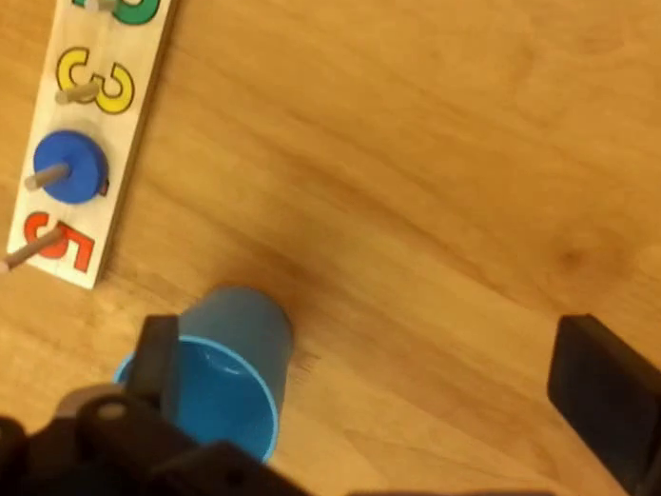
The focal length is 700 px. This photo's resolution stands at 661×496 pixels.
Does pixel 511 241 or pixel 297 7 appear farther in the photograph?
pixel 511 241

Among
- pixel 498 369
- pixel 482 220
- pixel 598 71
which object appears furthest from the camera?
pixel 498 369

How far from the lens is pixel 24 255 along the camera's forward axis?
1.105ft

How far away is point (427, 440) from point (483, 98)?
0.184 meters

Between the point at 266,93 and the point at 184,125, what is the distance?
0.046 meters

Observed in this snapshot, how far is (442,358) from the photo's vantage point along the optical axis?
371 mm

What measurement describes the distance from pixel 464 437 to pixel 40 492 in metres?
0.310

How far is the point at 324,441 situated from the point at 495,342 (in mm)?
112

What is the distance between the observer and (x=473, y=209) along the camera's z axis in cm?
34.2

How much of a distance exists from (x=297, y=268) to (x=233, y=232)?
3.8 cm

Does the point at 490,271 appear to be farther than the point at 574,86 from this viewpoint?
Yes

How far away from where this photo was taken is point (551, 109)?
32.3 centimetres

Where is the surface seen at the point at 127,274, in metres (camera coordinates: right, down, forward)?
(-0.114, 0.015, 0.382)

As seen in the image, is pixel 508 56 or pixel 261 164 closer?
pixel 508 56

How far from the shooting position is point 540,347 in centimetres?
36.0

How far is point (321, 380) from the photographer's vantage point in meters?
0.385

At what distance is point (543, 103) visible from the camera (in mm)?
322

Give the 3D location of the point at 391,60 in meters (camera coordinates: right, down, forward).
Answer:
(0.027, -0.085, 0.325)

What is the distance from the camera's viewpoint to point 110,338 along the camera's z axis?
398 mm

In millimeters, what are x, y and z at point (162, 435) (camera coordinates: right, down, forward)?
(-26, 29, 104)

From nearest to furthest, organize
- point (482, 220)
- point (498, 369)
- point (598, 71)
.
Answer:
point (598, 71)
point (482, 220)
point (498, 369)

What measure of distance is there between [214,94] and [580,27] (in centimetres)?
16.5

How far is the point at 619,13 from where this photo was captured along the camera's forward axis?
0.307m
